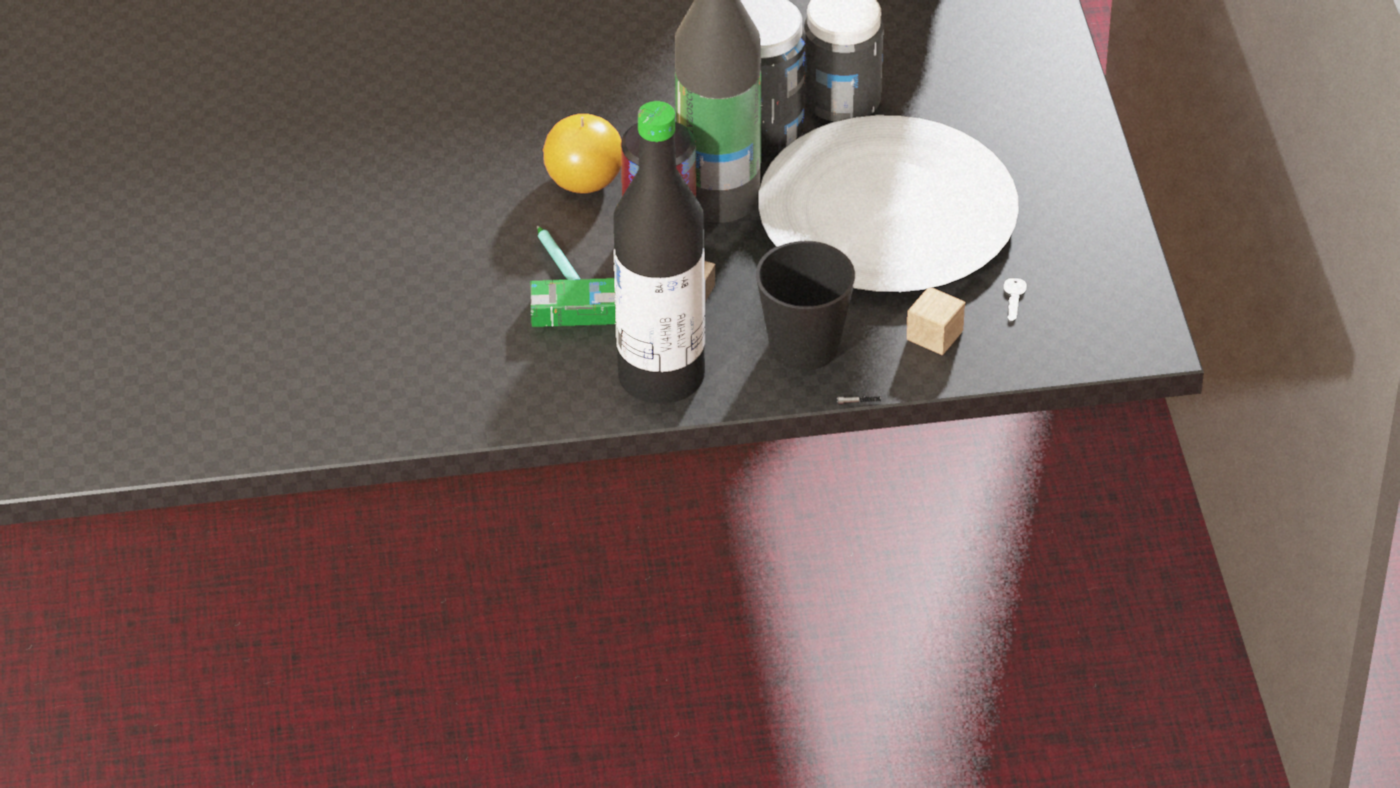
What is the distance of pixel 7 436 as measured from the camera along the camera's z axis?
3390 millimetres

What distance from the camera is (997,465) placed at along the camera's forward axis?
171.50 inches

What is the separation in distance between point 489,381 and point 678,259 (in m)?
0.24

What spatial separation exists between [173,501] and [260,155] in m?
0.42

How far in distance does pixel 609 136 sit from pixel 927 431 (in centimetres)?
93.3

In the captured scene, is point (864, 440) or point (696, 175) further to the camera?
point (864, 440)

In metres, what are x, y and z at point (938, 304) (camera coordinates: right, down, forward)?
(0.209, -0.078, 3.445)

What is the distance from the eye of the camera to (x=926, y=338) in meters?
3.45

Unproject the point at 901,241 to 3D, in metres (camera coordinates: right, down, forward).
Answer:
(0.182, -0.138, 3.549)

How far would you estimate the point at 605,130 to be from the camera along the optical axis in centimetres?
357.0

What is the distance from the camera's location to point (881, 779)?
4.04m

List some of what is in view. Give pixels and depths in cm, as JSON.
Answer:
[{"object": "jar", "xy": [843, 58], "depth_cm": 360.5}, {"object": "cup", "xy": [805, 301], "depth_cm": 346.4}]

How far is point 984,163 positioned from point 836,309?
299mm

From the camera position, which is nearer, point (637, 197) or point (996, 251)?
point (637, 197)

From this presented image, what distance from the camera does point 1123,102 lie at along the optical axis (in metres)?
4.48

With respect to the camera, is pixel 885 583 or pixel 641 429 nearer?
pixel 641 429

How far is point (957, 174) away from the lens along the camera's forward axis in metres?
3.61

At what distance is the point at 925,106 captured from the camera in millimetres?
3684
